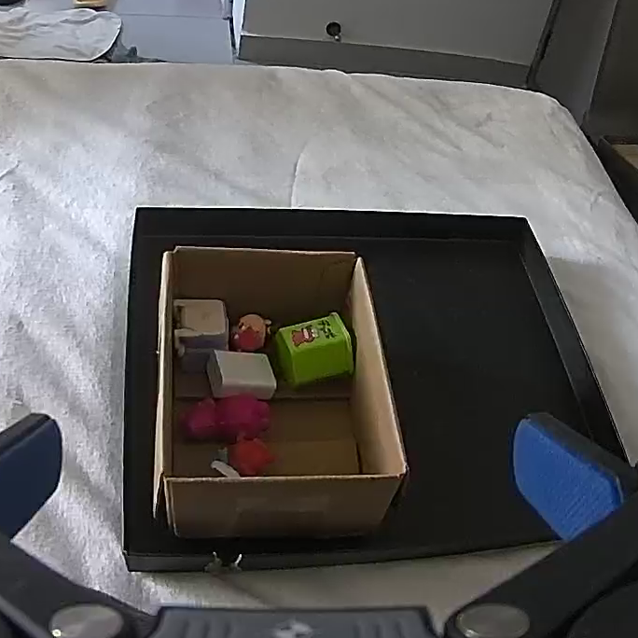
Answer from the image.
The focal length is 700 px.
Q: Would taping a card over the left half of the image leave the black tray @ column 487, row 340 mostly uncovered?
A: yes
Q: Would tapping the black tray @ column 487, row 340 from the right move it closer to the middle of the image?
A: yes
